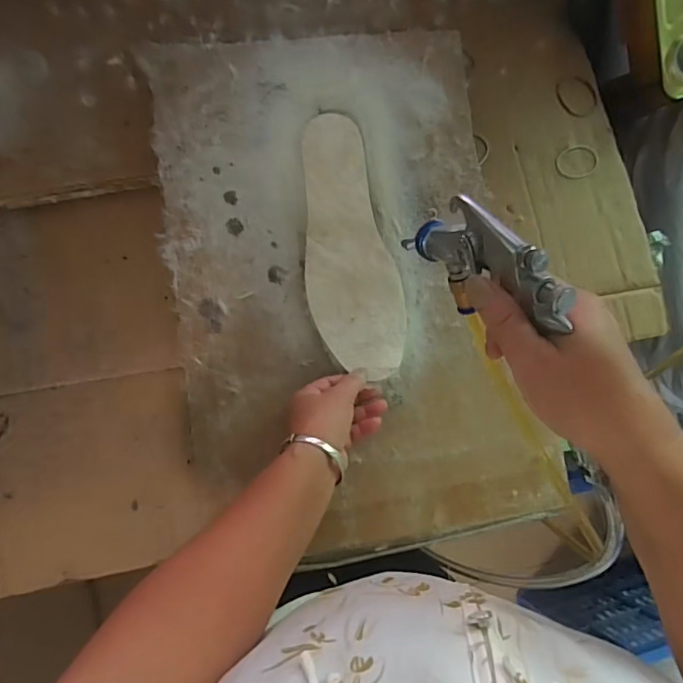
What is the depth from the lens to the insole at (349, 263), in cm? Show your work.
Opposite edges: (311, 119), (383, 380)
True size across the line of sight ≈ 28.3 cm
Apparent size = √((383 - 311)² + (380 - 119)²) = 271 px
Focal length ≈ 520 px
Distance = focal length × true size / apparent size = 520 × 28.3 / 271 = 54.3 cm
